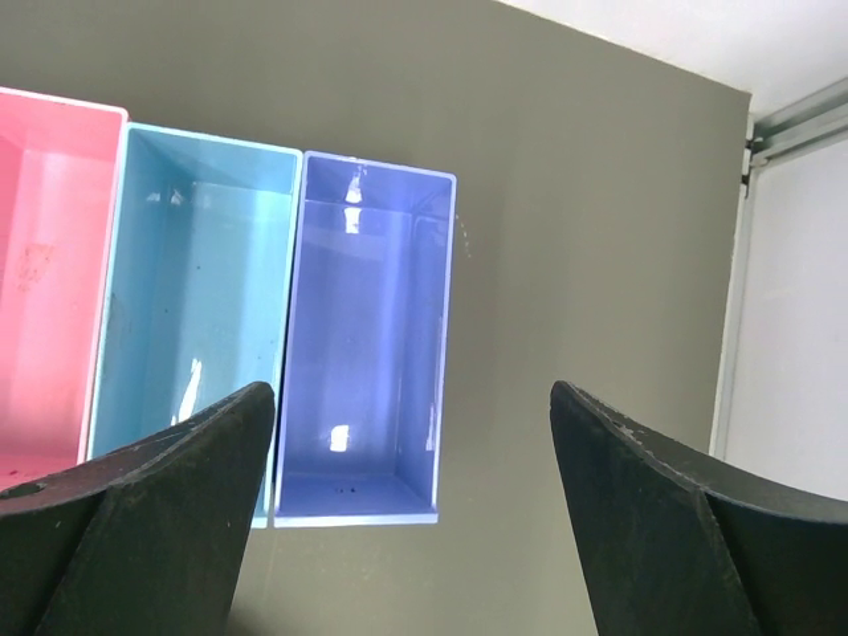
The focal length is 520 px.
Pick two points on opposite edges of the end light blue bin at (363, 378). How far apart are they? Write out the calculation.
True span: about 16.8 cm
Edges: (355, 524), (375, 163)
Span in pixels = sqrt((375 - 355)^2 + (524 - 163)^2) = 362 px
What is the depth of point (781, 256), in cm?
41.3
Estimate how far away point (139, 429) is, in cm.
27.3
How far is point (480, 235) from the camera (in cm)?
33.5
